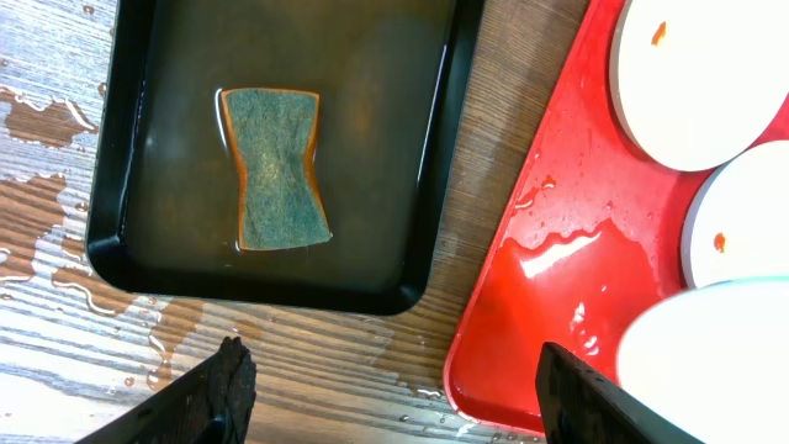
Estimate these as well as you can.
the green sponge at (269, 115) lateral offset from jaws (inches) = 2.7 to the left
approach-axis distance from fingertips to the green sponge (inches) = 6.1
wrist image vertical delta from the tool axis to the green sponge (inches) = 1.1 up
